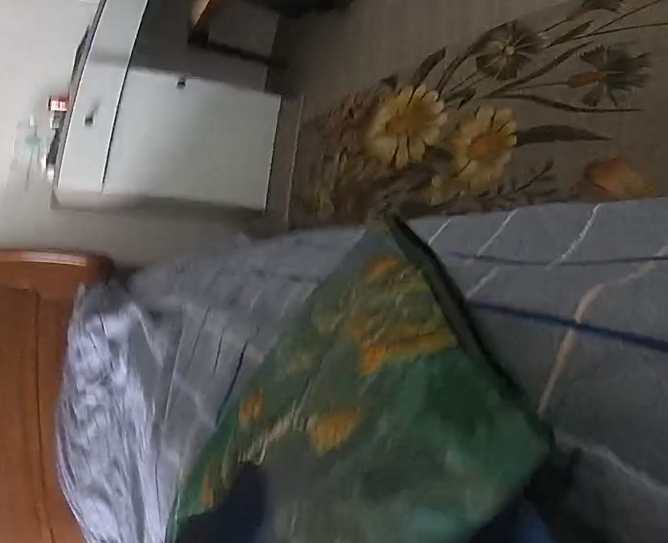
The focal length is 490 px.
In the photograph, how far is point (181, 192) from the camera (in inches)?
61.39

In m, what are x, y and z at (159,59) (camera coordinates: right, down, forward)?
(-0.675, -0.822, 1.678)

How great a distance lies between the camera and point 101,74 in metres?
1.390

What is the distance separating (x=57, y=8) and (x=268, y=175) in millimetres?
1320

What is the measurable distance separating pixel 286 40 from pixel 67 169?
41.05 inches

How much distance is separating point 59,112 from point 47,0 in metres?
0.619

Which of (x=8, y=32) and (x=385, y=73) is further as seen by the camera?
(x=8, y=32)

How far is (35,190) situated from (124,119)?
0.613 metres

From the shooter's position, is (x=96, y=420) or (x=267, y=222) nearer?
(x=96, y=420)

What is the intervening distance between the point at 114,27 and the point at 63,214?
773 mm

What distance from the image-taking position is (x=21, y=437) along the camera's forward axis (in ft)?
5.059

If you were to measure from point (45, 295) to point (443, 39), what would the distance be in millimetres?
1564

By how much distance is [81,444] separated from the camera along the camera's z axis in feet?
4.360

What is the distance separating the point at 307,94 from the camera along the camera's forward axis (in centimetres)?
163.2

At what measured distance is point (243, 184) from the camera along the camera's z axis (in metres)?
1.662

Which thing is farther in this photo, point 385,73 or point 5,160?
point 5,160

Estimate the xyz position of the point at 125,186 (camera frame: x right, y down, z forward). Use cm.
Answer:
(-67.0, -28.8, 147.0)

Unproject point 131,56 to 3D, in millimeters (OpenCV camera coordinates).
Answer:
(-687, -737, 1445)

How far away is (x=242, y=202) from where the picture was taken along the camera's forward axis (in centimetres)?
166.4

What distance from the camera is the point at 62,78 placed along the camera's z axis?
1.731 metres

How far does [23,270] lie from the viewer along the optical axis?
1.588m
